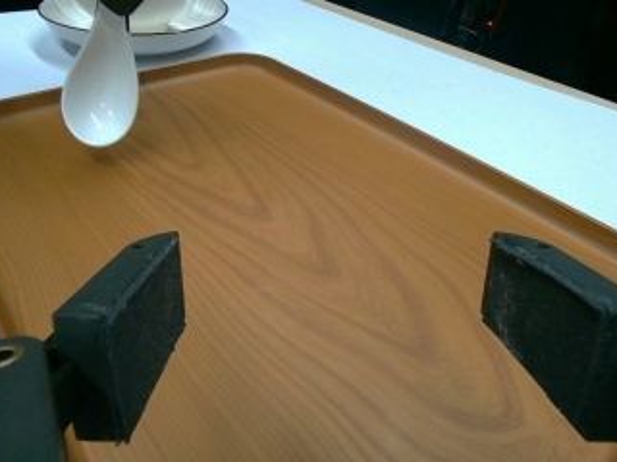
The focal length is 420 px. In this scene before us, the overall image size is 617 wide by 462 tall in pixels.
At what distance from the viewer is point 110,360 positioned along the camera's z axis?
0.064 meters

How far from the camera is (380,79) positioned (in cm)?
39.6

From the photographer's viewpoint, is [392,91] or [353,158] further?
[392,91]

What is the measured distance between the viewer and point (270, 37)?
46.0 cm

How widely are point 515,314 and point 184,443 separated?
0.357 feet

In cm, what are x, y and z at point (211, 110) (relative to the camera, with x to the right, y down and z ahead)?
(-7.3, -9.0, 31.0)

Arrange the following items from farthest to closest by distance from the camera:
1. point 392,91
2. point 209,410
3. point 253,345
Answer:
point 392,91, point 253,345, point 209,410

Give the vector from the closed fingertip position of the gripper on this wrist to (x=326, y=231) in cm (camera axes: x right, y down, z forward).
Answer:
(0.4, -0.8, 10.6)

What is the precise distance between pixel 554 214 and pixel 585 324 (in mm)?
197

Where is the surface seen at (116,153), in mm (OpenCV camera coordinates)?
(-120, -49, 258)

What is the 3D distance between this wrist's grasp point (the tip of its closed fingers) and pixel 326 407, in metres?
0.064

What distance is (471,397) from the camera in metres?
0.155

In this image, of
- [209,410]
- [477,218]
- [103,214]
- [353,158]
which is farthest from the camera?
[353,158]

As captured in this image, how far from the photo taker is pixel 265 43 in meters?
0.444

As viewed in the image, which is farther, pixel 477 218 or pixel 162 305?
pixel 477 218

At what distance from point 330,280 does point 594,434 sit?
0.422ft

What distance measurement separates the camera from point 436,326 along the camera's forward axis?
178 millimetres

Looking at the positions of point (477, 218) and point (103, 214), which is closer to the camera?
point (103, 214)

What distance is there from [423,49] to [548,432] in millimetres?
432

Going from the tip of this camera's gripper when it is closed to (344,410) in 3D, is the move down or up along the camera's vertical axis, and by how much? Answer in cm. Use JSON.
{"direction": "down", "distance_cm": 5.5}

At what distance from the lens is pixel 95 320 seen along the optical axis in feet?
0.203

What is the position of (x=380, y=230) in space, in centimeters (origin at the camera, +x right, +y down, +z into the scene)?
(3.8, -0.1, 22.4)

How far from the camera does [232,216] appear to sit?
22.1 centimetres

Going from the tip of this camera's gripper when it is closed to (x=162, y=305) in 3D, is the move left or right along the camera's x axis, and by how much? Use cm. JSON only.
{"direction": "left", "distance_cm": 3.5}

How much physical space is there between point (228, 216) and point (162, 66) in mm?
223

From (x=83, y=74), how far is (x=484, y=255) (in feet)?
0.801

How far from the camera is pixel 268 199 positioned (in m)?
0.235
